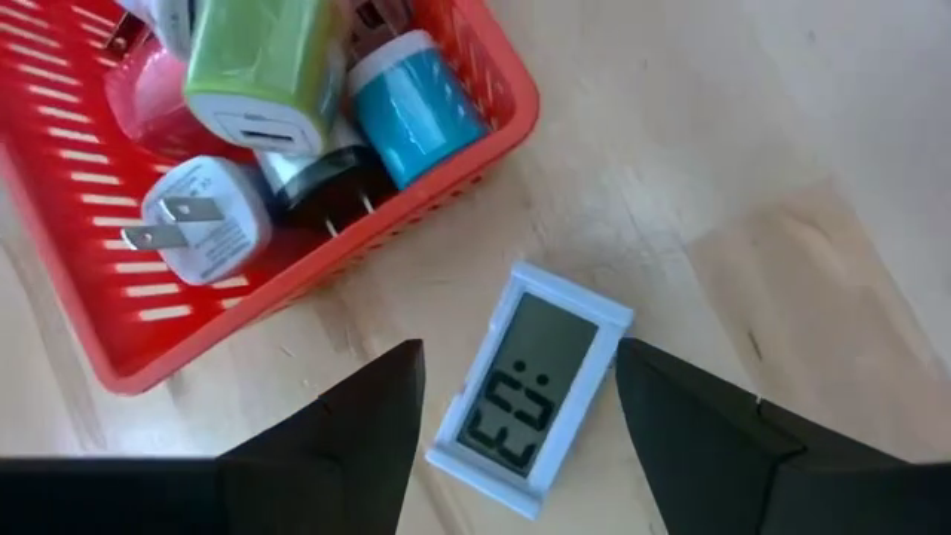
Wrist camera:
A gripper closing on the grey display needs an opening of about 20 mm.
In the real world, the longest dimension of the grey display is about 43 mm.
